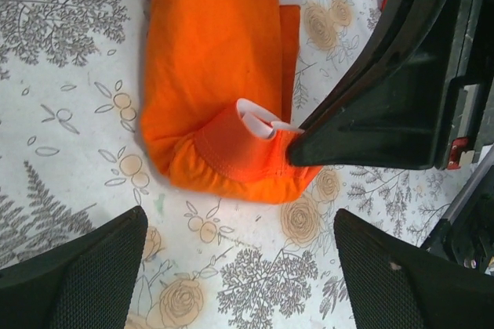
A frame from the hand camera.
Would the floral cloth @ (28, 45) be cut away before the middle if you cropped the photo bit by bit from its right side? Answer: no
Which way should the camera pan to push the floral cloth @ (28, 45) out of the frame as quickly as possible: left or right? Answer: right
